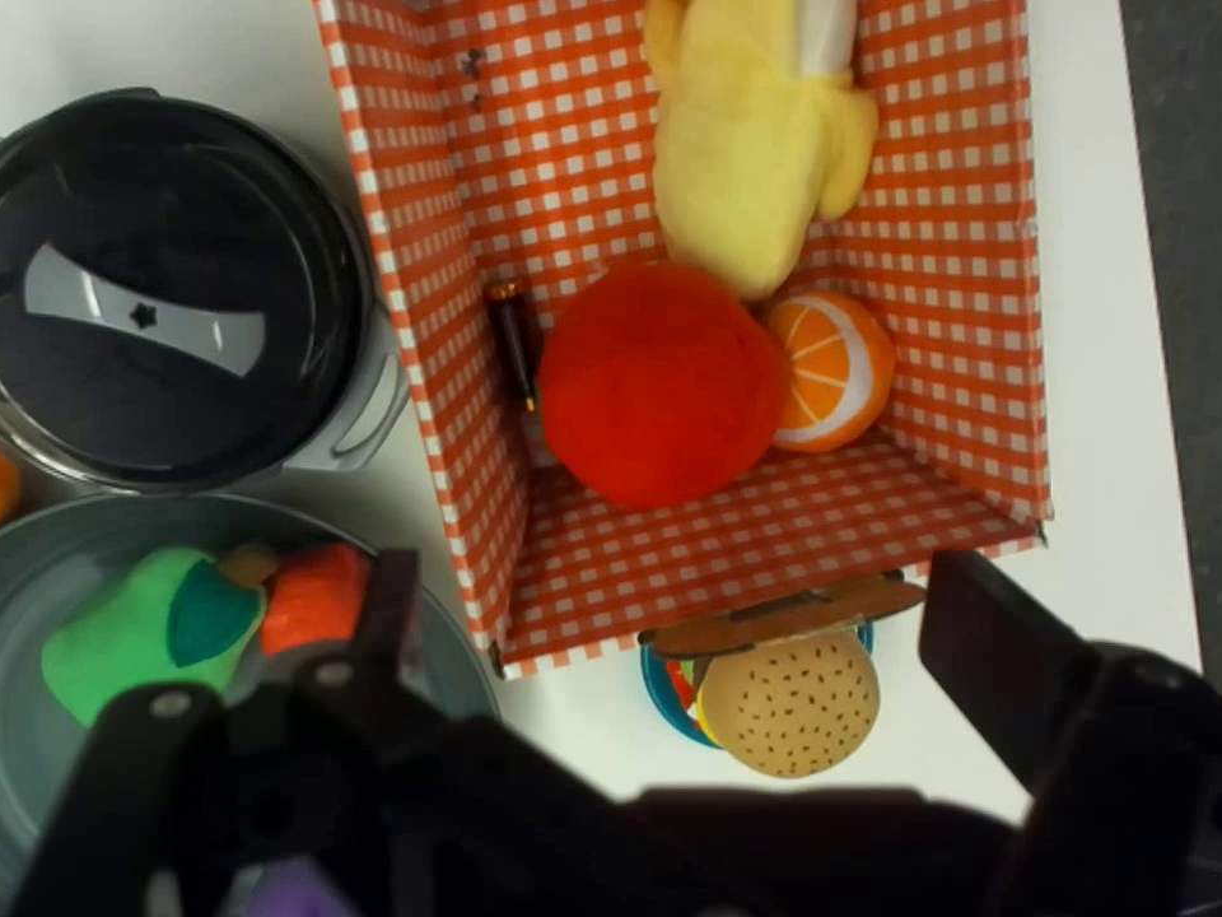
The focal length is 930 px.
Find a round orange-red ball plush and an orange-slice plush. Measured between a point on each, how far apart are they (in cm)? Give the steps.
Round orange-red ball plush: pixel (662, 381), depth: about 28.7 cm
Orange-slice plush: pixel (835, 368), depth: about 31.4 cm
Difference in the image plane: about 6.3 cm
Depth difference = 31.4 - 28.7 = 2.7 cm
Total distance = sqrt(difference in the image plane^2 + depth difference^2) = sqrt(6.3^2 + 2.7^2) = 6.9 cm
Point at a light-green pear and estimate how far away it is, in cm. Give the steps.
Pixel: (129, 637)
Edges: (71, 717), (232, 586)
Apparent size = sqrt((232 - 71)^2 + (717 - 586)^2) = 208 px
Physical size: about 7.3 cm
Distance from the camera = focal length * physical size / apparent size = 930 * 7.3 / 208 = 32.6 cm
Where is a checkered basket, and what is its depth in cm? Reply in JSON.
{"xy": [547, 164], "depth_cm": 33.8}
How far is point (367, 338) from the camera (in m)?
0.281
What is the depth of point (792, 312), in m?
0.326
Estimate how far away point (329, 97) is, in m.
0.335
